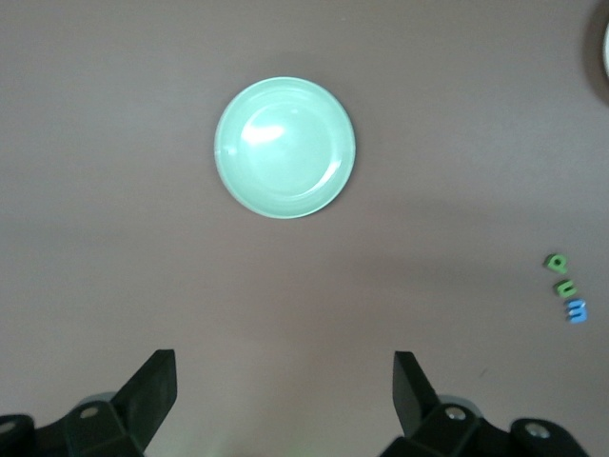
Operator: Quick check: width of the green plate (cm)? Round it. Write numbers in words.
Robot: Twenty centimetres.
Operator: Quick one: depth of the green plate (cm)? Round it. Write numbers in words.
Robot: Fifty-five centimetres.
